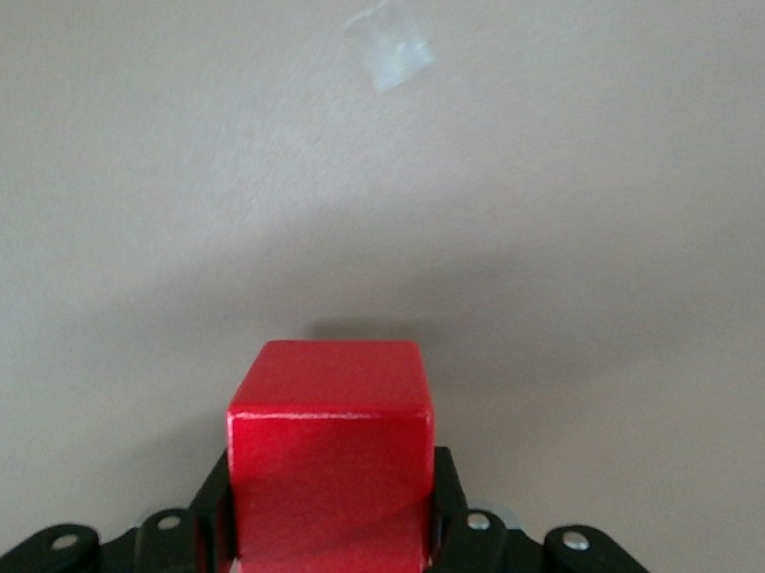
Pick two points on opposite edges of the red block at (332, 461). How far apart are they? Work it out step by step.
True span ≈ 4.9 cm
Endpoints: (229, 461), (431, 461)
Apparent span = 431 - 229 = 202 px
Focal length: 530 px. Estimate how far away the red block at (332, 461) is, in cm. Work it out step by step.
Depth = focal length * true span / apparent span = 530 * 4.9 / 202 = 12.9 cm
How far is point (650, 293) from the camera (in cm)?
22.5
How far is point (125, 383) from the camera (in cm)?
21.5
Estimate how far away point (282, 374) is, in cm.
14.5
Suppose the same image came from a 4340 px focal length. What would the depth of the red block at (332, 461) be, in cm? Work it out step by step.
Depth = focal length * true span / apparent span = 4340 * 4.9 / 202 = 105.3 cm
